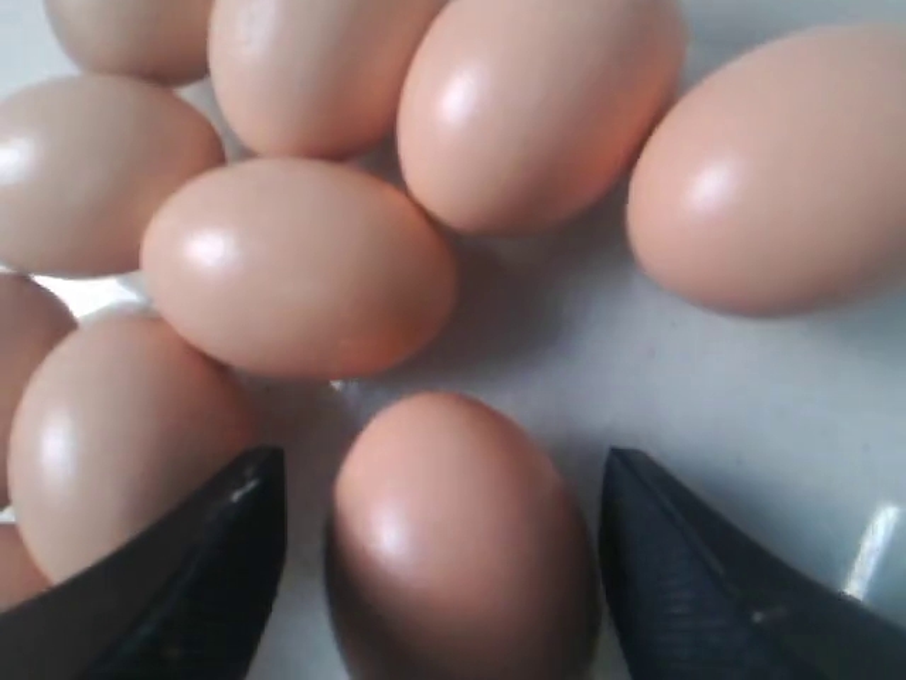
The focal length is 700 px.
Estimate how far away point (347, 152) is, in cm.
13.6
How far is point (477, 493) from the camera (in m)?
0.10
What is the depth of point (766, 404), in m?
0.13
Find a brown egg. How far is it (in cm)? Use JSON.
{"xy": [532, 98], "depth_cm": 10.9}
